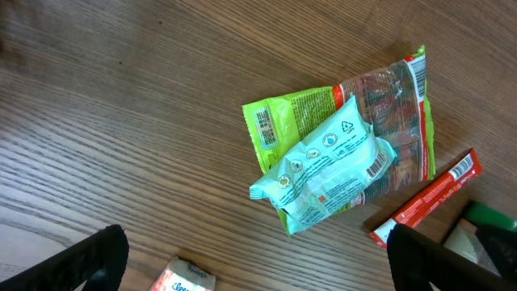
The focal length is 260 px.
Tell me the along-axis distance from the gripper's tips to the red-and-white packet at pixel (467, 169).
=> 183 millimeters
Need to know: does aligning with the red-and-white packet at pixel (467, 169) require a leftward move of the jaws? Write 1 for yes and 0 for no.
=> 0
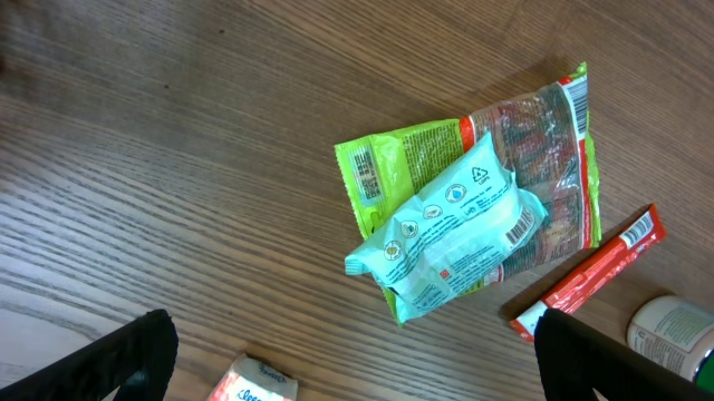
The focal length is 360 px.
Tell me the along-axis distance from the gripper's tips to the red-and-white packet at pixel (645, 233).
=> 183 millimeters
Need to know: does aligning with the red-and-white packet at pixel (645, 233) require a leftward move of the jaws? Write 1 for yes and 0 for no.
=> 0
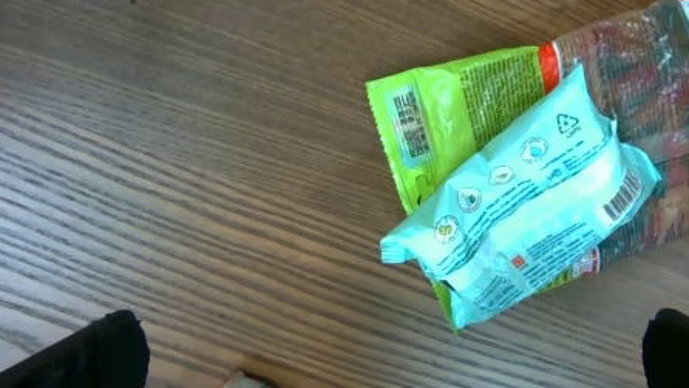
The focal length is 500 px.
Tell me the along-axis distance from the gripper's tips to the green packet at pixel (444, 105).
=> 151 millimeters
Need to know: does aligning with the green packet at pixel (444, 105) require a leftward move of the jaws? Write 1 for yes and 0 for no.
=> 0
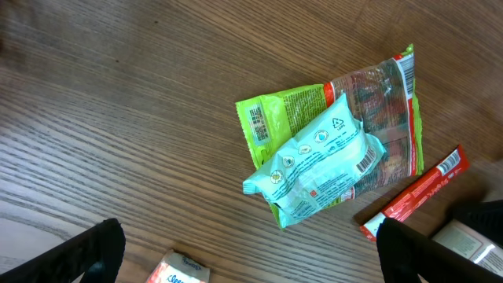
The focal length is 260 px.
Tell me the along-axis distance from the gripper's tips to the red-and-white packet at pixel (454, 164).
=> 183 millimeters
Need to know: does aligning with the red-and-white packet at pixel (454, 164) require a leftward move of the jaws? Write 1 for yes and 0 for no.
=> 0
